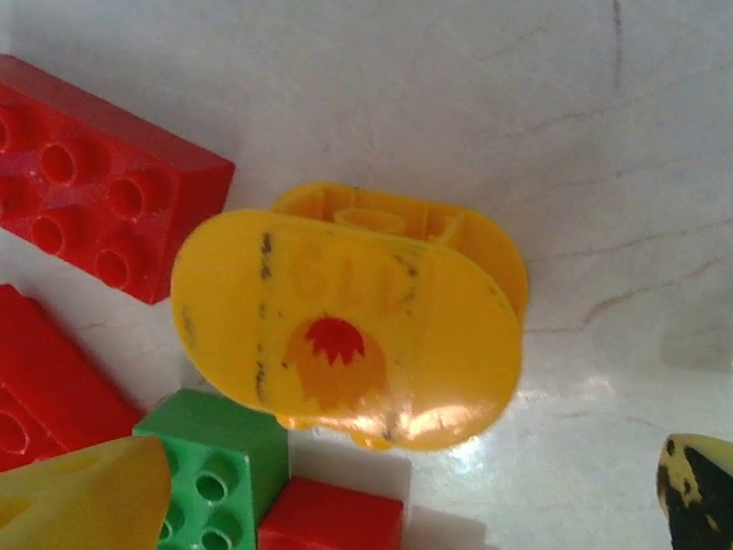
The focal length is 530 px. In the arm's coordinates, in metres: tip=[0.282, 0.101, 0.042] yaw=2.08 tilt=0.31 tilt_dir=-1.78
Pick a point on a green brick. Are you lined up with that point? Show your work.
Green brick: at (216, 484)
Spot straight below the gripper: (412, 462)
Offset right in the picture ≈ -0.051 m
Offset up in the picture ≈ -0.024 m
Picture right, in the arm's axes = (cos(yaw), sin(yaw)) = (cos(2.08), sin(2.08)) = (-0.487, 0.873)
Picture up, in the arm's axes = (-sin(yaw), cos(yaw)) = (-0.873, -0.487)
Move = offset right × picture right + offset up × picture up = -0.051 × (-0.487, 0.873) + (-0.024) × (-0.873, -0.487) = (0.046, -0.033) m
Goal = tip + move = (0.282, 0.101) + (0.046, -0.033) = (0.328, 0.068) m
Length of the move = √(0.046² + (-0.033)²) = 0.057 m
Lined up (within 0.02 m)? 0.057 ≥ 0.02, so no
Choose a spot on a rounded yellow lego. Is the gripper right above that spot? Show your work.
Rounded yellow lego: at (350, 330)
Spot straight below the gripper: (412, 462)
Offset right in the picture ≈ -0.011 m
Offset up in the picture ≈ 0.024 m
Picture right, in the arm's axes = (cos(yaw), sin(yaw)) = (cos(2.08), sin(2.08)) = (-0.487, 0.873)
Picture up, in the arm's axes = (-sin(yaw), cos(yaw)) = (-0.873, -0.487)
Move = offset right × picture right + offset up × picture up = -0.011 × (-0.487, 0.873) + 0.024 × (-0.873, -0.487) = (-0.016, -0.021) m
Goal = tip + move = (0.282, 0.101) + (-0.016, -0.021) = (0.266, 0.080) m
Length of the move = √((-0.016)² + (-0.021)²) = 0.026 m
Lined up (within 0.02 m)? 0.026 ≥ 0.02, so no
